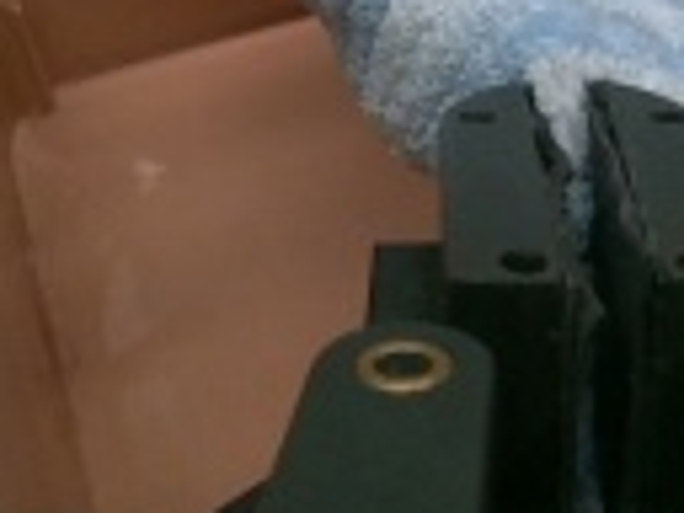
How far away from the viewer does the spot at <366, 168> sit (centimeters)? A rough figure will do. 30
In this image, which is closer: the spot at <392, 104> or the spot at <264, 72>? spot at <392, 104>
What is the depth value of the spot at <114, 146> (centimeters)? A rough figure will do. 30
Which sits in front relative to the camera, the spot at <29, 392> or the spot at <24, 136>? spot at <29, 392>
